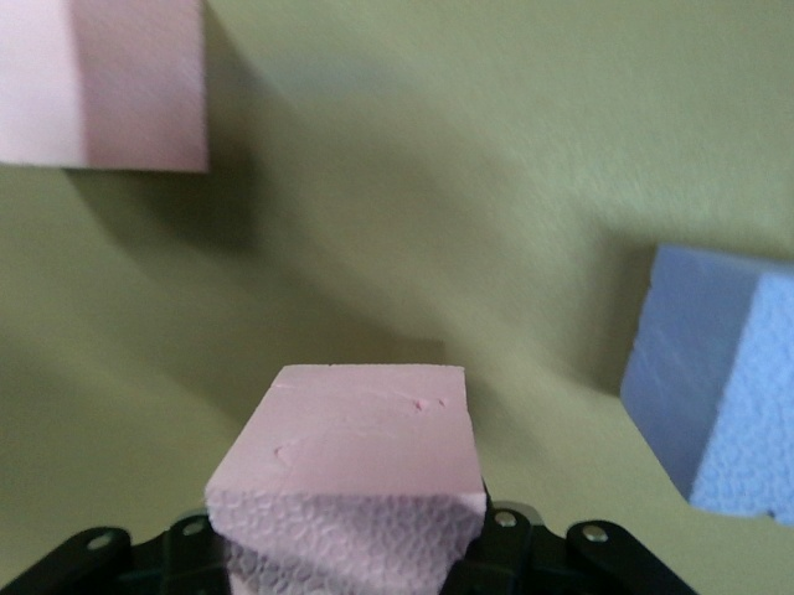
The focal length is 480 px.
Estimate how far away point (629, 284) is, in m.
0.16
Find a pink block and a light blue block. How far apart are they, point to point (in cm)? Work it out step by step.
Pink block: at (345, 490), depth ≈ 10.0 cm
Light blue block: at (707, 391), depth ≈ 11.6 cm
Difference across the image ≈ 8.8 cm
Depth difference = 11.6 − 10.0 = 1.6 cm
Straight-line distance = √(difference across the image² + depth difference²) = √(8.8² + 1.6²) = 8.9 cm
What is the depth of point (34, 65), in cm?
11.2
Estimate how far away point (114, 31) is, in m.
0.13
